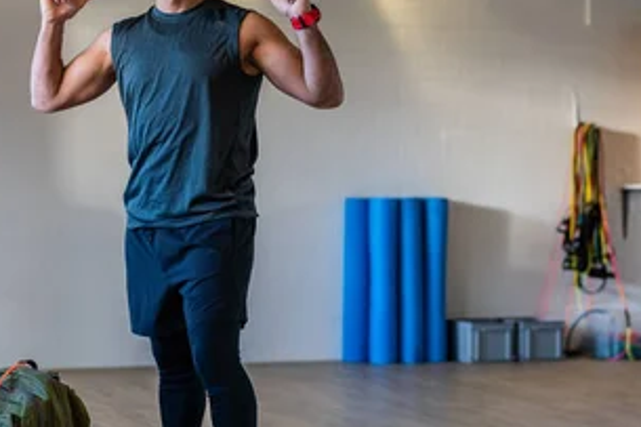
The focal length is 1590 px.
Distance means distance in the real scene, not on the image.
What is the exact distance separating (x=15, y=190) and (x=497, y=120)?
9.69 feet

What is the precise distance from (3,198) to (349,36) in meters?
2.20

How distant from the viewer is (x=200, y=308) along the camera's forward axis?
388 cm

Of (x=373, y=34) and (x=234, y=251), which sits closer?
(x=234, y=251)

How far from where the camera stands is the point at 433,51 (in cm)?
942

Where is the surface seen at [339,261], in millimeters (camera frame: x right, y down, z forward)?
(109, 279, 9202)

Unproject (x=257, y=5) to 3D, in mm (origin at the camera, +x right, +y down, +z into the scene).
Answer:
(-356, -1173, 9004)

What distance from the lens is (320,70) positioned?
3.79 m

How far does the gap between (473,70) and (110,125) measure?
7.43ft

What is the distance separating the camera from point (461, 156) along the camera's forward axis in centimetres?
953

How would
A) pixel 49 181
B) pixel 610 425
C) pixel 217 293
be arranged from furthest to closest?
pixel 49 181 > pixel 610 425 > pixel 217 293

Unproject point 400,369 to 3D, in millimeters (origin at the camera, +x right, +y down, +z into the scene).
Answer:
(438, 854, 8735)

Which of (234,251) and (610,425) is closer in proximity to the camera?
(234,251)

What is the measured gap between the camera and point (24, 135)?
8.51 metres

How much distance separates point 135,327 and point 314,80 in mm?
822

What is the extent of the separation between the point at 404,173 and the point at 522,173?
31.6 inches

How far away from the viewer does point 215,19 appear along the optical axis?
3.94 metres

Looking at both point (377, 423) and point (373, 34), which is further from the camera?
point (373, 34)

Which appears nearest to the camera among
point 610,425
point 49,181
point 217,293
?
point 217,293

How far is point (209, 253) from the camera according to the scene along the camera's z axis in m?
3.87

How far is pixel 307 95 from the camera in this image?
3852 mm

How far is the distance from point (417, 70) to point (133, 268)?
18.1 ft

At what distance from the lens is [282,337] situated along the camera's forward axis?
29.8ft
